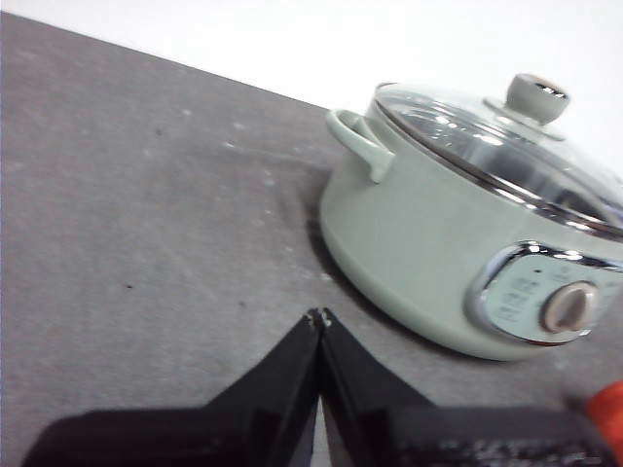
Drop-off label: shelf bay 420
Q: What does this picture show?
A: It shows a pale green electric-style cooker with a clear lid on a grey surface, seen from just behind a dark gripper.
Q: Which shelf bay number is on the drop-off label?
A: The label says shelf bay 420.
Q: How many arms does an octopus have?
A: Eight arms.
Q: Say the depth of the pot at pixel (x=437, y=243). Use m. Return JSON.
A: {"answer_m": 0.296}
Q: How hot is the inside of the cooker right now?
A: Can't tell from the photo.
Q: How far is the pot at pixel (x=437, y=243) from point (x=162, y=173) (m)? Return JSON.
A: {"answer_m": 0.262}
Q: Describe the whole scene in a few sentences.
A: A pale green cooking pot with a glass lid and a dial on its front sits on a dark grey surface. The dark gripper reaches in from the bottom of the view, and part of a red object shows at the lower right edge. The background behind the surface is plain and bright.
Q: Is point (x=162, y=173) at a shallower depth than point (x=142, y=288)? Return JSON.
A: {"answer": false}
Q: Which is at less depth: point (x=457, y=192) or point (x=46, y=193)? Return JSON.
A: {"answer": "point (x=457, y=192)"}
